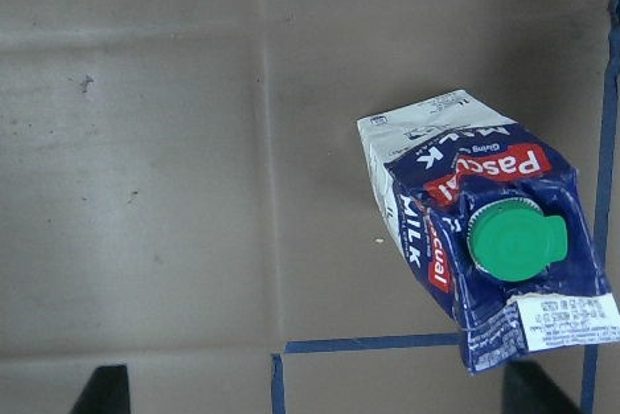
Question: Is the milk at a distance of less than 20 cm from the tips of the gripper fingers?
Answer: yep

